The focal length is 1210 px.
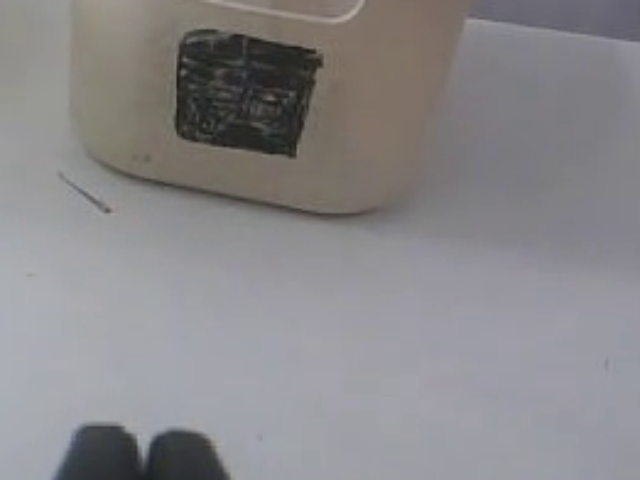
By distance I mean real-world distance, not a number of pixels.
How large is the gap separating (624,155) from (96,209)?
0.930ft

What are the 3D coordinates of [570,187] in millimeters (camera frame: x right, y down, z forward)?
(119, -26, 608)

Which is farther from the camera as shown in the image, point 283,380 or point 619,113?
point 619,113

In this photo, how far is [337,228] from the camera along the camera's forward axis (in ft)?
1.767

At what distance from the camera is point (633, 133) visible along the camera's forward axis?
0.671 metres

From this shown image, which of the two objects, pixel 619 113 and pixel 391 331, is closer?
pixel 391 331

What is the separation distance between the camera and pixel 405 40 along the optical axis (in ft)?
1.596

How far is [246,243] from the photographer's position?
1.695 ft

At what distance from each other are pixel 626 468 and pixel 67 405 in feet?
0.629

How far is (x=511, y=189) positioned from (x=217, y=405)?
227mm

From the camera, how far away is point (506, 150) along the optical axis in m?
0.630

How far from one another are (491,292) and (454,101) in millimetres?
182

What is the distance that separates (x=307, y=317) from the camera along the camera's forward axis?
0.479 meters

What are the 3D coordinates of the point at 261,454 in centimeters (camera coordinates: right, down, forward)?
(-2.0, 7.2, 40.9)

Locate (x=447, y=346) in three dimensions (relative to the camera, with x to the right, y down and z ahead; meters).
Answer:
(0.048, 0.041, 0.480)

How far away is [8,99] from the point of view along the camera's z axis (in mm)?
589

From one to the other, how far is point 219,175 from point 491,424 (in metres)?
0.163

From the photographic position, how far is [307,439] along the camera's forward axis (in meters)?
0.419

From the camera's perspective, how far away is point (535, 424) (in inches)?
17.71

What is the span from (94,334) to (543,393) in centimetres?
16.6

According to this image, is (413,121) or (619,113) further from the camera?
(619,113)
